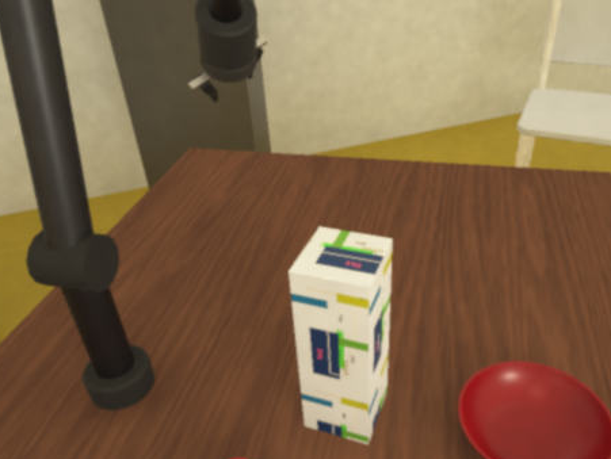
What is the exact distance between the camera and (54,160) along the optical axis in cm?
45.5

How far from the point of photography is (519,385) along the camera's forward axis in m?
0.545

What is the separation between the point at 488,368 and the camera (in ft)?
1.781

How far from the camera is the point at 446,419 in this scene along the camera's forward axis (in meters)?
0.534

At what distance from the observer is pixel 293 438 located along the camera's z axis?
52.8 cm

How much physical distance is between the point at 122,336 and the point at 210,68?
0.363 meters

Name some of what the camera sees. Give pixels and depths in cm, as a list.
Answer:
- bowl [537, 424]: 51.6 cm
- box [343, 329]: 44.4 cm

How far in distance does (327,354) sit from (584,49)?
6.467 ft

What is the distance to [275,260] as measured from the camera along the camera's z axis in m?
0.781

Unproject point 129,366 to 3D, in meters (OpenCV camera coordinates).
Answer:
(-0.183, 0.143, 0.571)

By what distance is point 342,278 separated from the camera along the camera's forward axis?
16.51 inches

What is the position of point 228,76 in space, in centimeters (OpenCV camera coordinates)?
(-10.0, -19.8, 72.7)

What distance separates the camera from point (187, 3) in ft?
5.797
